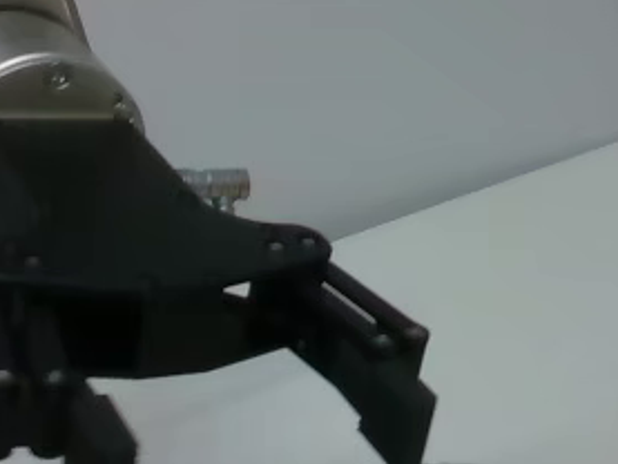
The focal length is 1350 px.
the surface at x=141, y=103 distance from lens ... 33 inches
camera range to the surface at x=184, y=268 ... 12 inches
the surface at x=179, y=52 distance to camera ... 33 inches
